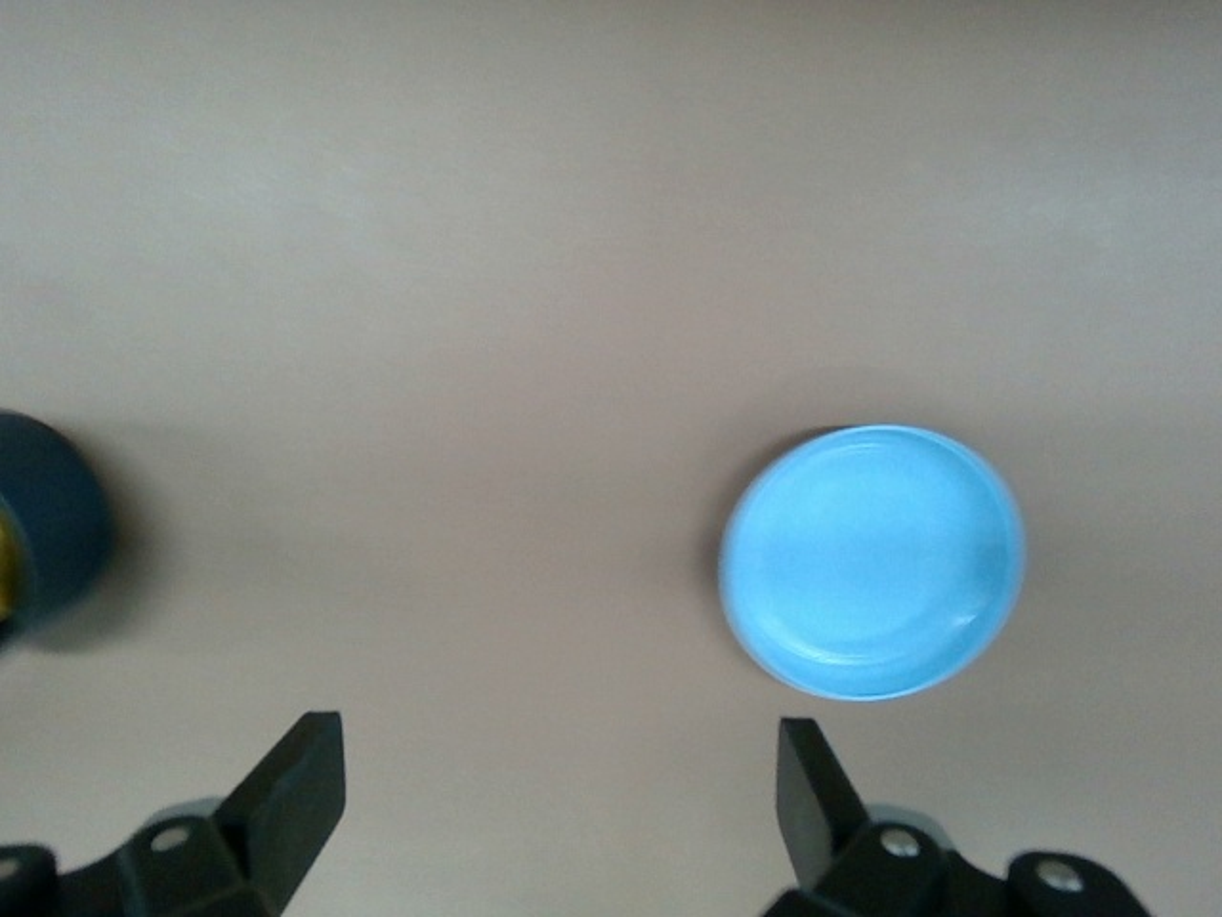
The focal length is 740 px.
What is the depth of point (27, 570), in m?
0.453
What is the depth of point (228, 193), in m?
0.474
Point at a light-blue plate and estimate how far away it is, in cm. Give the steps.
Pixel: (871, 549)
Endpoints: (720, 563), (1024, 563)
Size in the image = 1024 - 720 = 304 px
Real size ≈ 20.7 cm
Depth = focal length × real size / size in the image = 740 × 20.7 / 304 = 50.4 cm
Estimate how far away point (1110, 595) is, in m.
0.521
